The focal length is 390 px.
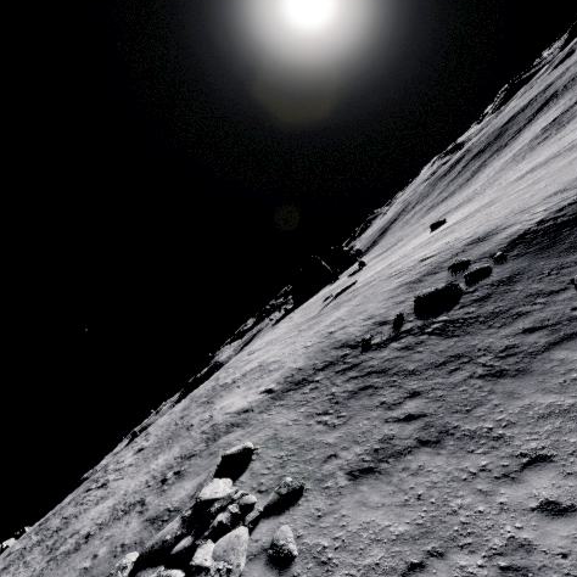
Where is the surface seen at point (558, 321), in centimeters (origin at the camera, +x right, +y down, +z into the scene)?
(720, 89, 1057)

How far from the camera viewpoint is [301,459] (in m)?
11.3

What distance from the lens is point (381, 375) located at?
43.8 ft

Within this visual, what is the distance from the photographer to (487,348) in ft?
37.0

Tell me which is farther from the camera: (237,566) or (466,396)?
(466,396)

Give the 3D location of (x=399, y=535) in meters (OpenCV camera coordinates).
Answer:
(2.01, 4.46, 7.26)

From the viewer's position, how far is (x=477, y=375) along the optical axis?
10.4 m

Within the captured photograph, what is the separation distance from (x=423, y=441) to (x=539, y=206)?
625 inches

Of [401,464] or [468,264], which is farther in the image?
[468,264]

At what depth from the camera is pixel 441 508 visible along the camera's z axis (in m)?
7.33

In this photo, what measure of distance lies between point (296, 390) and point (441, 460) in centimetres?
883

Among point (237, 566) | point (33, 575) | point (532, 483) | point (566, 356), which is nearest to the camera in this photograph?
point (532, 483)

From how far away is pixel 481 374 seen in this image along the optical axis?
10.3 metres

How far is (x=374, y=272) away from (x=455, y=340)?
25.8 meters

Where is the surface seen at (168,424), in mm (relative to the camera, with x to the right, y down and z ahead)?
(-8793, 9895, 28672)

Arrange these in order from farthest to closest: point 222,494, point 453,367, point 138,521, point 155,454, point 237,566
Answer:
point 155,454
point 138,521
point 453,367
point 222,494
point 237,566

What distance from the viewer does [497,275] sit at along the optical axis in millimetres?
15278

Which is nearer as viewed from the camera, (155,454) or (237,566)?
(237,566)

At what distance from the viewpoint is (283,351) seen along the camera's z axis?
25.6 m

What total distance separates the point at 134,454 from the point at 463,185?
224 ft

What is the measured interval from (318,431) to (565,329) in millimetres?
7341

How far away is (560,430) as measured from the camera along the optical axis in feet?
24.5

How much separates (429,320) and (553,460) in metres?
8.56
